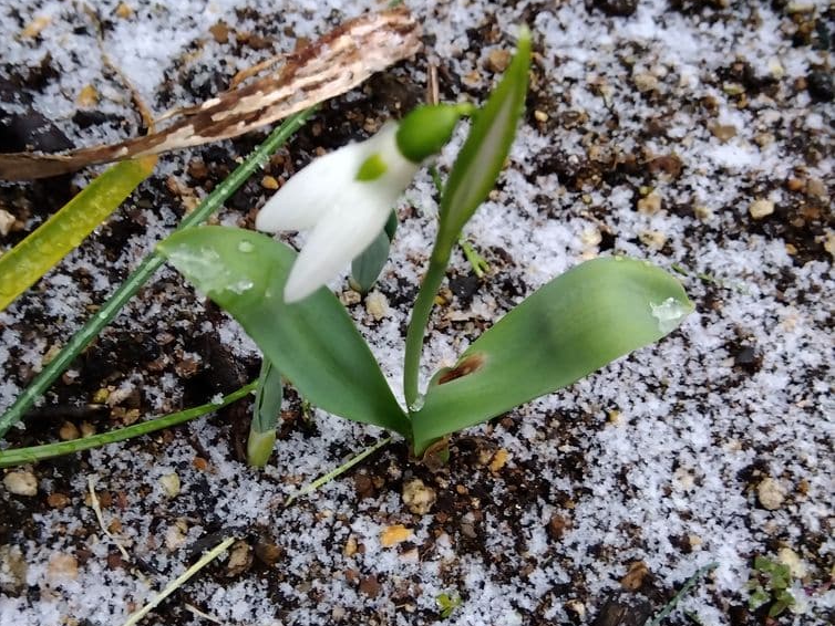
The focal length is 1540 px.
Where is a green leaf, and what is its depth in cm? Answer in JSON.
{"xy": [554, 343], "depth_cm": 21.2}
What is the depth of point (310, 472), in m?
0.251
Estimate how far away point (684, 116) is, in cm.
29.0
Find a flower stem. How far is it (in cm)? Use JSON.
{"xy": [421, 327], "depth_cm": 20.8}
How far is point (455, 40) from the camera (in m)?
0.292
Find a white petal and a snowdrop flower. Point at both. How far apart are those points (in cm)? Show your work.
White petal: pixel (338, 238), depth ≈ 17.8 cm
Snowdrop flower: pixel (352, 195), depth ≈ 17.8 cm
Gap in the image plane ≈ 0.5 cm
Depth gap = 17.8 - 17.8 = 0.0 cm
Total distance = sqrt(gap in the image plane^2 + depth gap^2) = sqrt(0.5^2 + 0.0^2) = 0.5 cm
